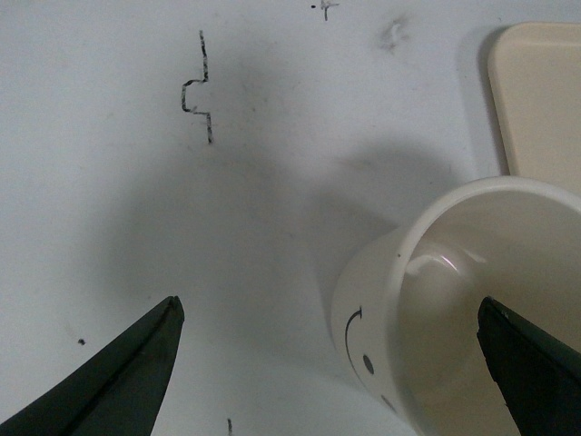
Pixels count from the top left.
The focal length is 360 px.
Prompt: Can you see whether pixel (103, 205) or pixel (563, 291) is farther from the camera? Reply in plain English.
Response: Measured from the camera, the farther of pixel (103, 205) and pixel (563, 291) is pixel (103, 205).

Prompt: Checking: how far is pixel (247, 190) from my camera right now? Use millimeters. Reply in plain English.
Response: Pixel (247, 190) sits 192 mm from the camera.

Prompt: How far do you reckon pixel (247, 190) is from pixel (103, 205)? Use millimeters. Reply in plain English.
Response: The 3D distance between pixel (247, 190) and pixel (103, 205) comes to 72 mm.

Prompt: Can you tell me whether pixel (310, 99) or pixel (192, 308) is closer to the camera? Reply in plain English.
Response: Of pixel (310, 99) and pixel (192, 308), nearest the camera position is pixel (192, 308).

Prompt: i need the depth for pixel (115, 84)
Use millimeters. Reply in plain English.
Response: The depth of pixel (115, 84) is 196 mm.

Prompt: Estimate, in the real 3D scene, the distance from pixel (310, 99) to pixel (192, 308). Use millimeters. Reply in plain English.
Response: The estimated distance from pixel (192, 308) to pixel (310, 99) is 132 mm.

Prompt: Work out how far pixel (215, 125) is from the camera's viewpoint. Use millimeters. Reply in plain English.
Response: Pixel (215, 125) lies at roughly 198 mm from the camera.

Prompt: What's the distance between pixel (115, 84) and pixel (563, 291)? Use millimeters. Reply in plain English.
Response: The segment joining pixel (115, 84) and pixel (563, 291) has a length of 231 mm.

